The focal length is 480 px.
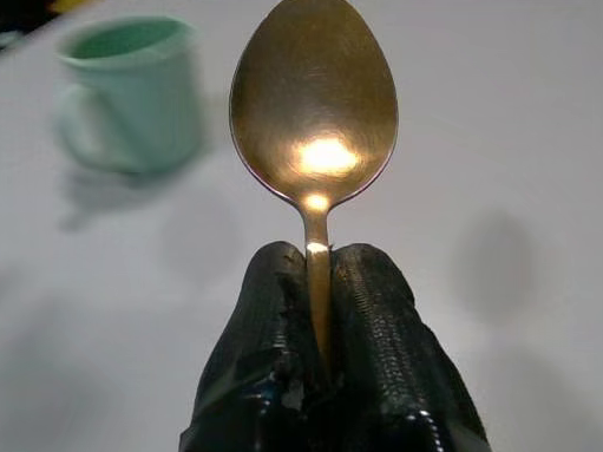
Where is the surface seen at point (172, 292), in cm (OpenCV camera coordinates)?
(-6.4, 3.3, 23.5)

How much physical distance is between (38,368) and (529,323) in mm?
217

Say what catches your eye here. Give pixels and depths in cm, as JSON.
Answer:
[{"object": "glossy gold spoon", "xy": [313, 98], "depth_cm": 12.3}]

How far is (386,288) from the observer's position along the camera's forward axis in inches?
3.15

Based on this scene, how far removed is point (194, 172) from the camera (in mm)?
311

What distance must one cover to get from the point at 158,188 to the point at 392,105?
0.210m

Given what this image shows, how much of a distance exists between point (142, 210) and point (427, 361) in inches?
9.81

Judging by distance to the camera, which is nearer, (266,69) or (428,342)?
(428,342)

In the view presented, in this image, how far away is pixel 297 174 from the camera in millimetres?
120

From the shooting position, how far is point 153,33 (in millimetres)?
308

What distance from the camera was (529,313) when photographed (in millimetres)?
217

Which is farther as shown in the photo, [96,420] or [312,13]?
[96,420]

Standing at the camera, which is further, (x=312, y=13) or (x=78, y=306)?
(x=78, y=306)

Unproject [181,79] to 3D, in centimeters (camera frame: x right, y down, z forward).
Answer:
(-7.4, -9.0, 29.2)

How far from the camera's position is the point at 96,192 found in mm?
302

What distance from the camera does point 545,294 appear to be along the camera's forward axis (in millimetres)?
225

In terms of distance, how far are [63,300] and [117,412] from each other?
0.250 feet

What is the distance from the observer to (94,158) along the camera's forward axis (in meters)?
0.275
